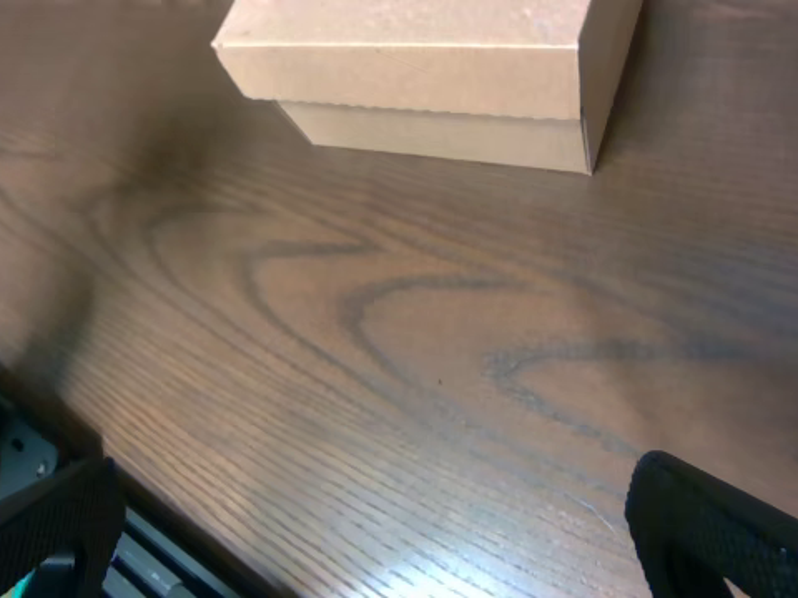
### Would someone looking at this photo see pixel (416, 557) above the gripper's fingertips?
no

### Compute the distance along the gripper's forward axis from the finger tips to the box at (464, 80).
18.8cm

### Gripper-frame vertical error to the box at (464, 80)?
5.9cm up

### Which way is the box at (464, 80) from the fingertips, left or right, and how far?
4.1cm to the right

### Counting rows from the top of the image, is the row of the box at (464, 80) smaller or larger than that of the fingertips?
smaller

